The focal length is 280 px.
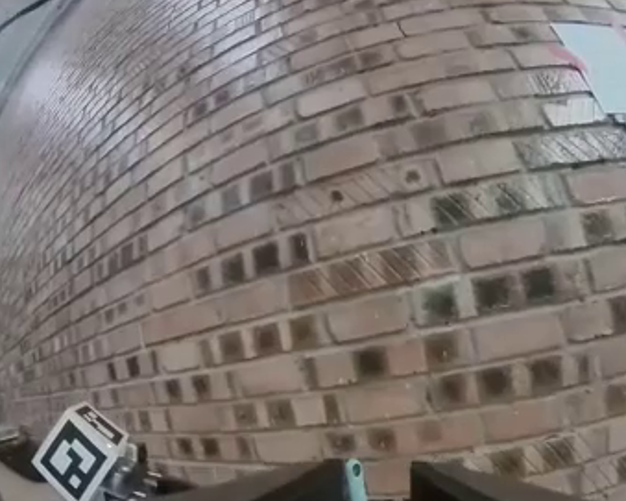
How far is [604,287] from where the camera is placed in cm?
24.1

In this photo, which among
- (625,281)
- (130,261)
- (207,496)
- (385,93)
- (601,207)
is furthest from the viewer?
(130,261)

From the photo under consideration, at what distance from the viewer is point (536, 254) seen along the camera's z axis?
29.1 centimetres

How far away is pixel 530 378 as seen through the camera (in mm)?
257

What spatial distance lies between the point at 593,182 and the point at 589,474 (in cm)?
42.4

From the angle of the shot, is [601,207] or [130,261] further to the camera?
[130,261]

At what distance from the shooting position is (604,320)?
0.760ft

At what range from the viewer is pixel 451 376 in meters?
0.301

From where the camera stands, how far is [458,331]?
311 millimetres

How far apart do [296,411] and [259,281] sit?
20.9cm

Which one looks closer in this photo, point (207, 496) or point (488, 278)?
point (207, 496)

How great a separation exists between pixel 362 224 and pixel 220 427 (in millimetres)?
421

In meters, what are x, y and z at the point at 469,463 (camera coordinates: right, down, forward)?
(0.204, 0.279, 0.259)

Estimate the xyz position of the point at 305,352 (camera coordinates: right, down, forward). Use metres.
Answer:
(-0.014, 0.146, 0.391)

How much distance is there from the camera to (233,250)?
0.480 metres

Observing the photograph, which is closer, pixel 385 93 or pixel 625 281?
pixel 625 281

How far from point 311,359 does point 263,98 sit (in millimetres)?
473

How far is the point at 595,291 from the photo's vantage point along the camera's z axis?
9.71 inches

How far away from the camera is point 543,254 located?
287 millimetres

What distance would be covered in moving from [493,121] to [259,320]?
1.518ft

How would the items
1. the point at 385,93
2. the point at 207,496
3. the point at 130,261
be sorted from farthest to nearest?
the point at 130,261 > the point at 385,93 > the point at 207,496

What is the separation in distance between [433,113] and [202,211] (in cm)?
41.9

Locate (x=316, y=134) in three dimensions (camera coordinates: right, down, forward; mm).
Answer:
(2, -189, 461)
